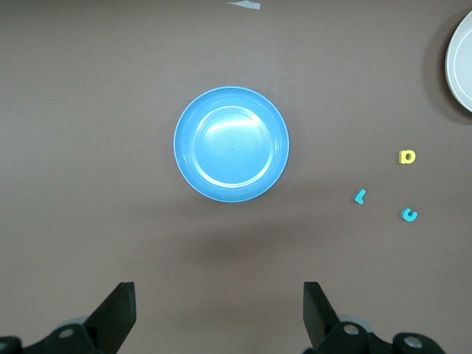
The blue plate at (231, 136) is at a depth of 50.2 cm.
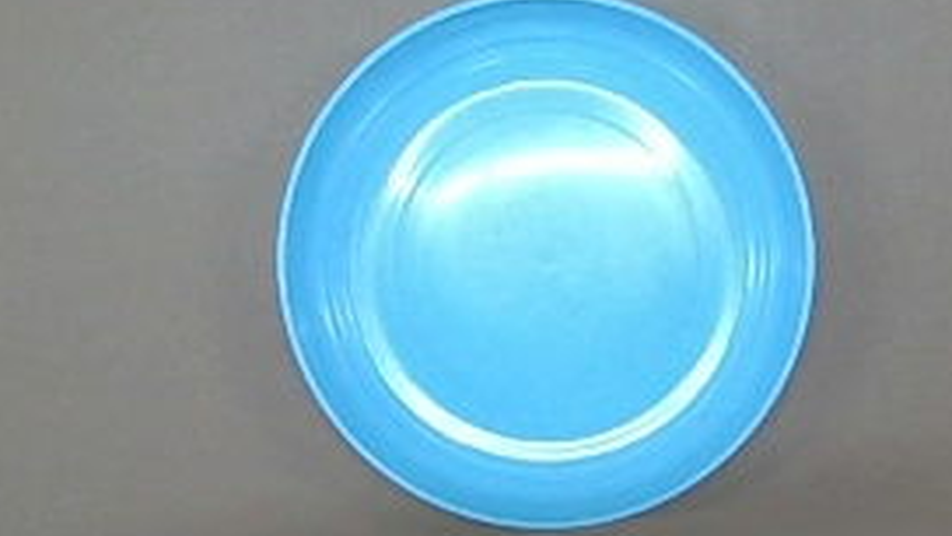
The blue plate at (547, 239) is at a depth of 51.5 cm.
